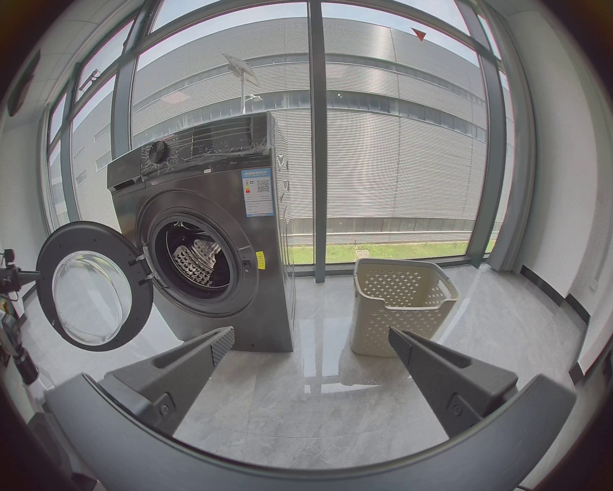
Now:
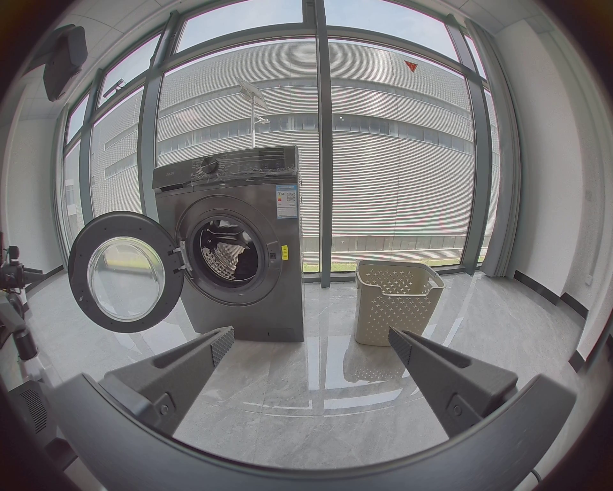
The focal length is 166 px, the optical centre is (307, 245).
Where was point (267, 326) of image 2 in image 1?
[250, 337]
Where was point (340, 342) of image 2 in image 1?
[335, 349]
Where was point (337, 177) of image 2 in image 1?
[334, 156]
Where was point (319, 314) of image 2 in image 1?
[311, 316]
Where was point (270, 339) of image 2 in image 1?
[256, 349]
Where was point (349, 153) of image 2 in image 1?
[346, 131]
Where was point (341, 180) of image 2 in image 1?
[337, 158]
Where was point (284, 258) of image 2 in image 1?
[261, 267]
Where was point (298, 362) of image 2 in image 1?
[287, 376]
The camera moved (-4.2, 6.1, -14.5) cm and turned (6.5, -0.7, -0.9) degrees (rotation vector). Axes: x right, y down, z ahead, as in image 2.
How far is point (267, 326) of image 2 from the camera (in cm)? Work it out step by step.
In image 1: (250, 337)
Lens distortion: too large to triangulate
Depth by eye: about 68.8 cm
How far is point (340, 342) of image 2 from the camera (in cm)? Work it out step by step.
In image 1: (335, 349)
Lens distortion: too large to triangulate
Depth by eye: about 73.1 cm
